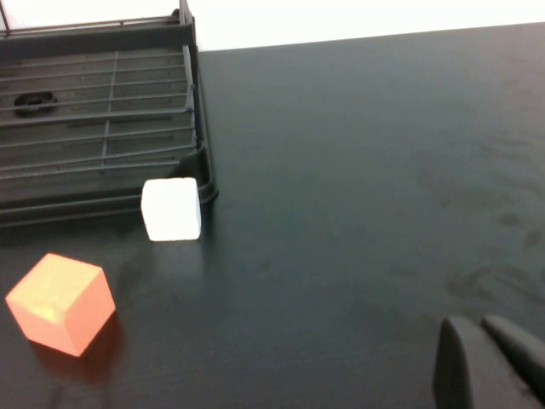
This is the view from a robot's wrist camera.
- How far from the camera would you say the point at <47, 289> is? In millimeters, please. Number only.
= 295
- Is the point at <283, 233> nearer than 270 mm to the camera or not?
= no
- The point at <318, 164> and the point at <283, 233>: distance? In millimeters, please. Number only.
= 93
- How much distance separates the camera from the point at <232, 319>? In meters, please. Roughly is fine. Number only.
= 0.32
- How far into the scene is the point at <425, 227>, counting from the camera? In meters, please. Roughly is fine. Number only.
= 0.39
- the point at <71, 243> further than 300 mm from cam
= yes
